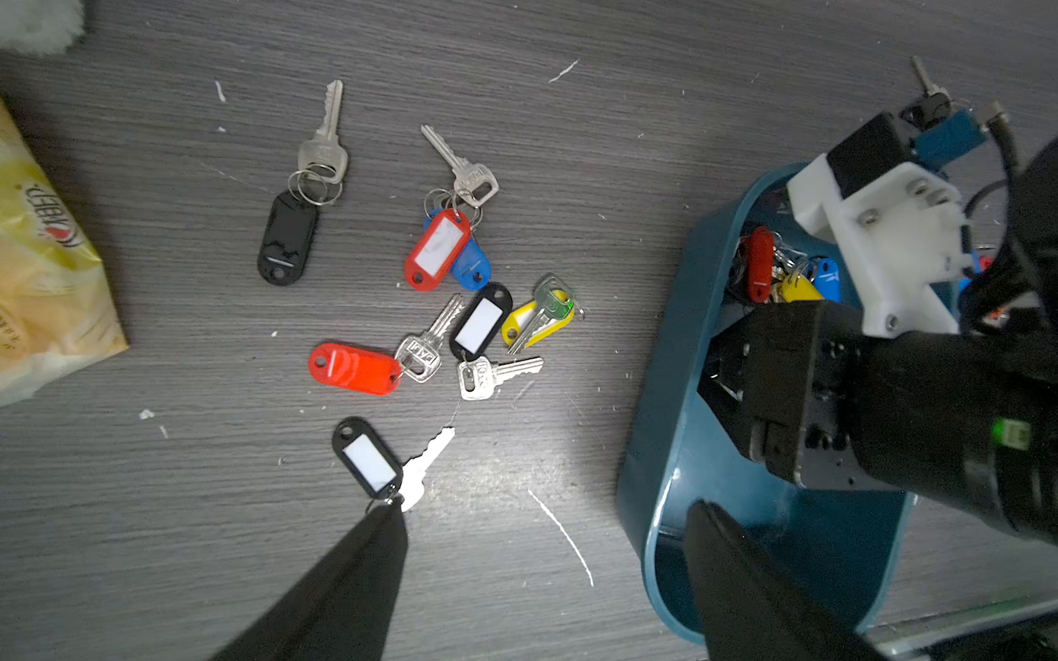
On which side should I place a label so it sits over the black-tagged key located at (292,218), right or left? left
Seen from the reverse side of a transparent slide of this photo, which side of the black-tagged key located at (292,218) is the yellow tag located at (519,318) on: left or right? left
